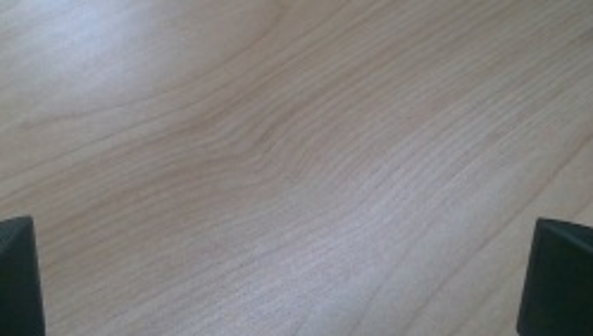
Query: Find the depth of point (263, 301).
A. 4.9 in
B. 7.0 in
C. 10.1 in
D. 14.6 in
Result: A
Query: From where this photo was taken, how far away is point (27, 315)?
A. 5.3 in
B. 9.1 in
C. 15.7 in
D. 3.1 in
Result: D
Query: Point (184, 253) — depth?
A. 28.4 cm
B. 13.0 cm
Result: B
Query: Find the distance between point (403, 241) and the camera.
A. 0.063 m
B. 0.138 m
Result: B
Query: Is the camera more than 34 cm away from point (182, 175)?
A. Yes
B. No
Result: B
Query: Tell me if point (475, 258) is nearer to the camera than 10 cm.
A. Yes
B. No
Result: B
